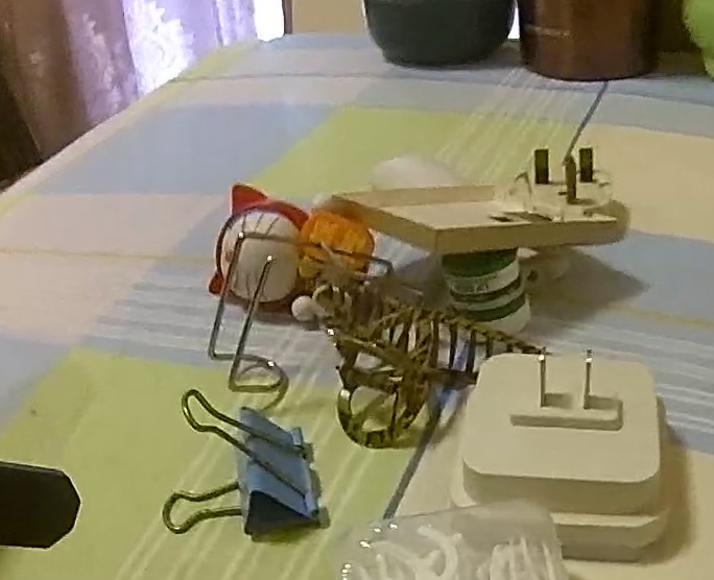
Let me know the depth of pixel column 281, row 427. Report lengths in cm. 28.0 centimetres.
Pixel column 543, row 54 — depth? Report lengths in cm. 58.6 centimetres.
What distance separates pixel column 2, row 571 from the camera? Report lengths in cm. 24.0 centimetres.
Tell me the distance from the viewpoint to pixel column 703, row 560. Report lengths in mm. 198 millimetres.
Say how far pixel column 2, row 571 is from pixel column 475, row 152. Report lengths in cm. 35.0 centimetres.
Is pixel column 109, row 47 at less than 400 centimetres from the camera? Yes.
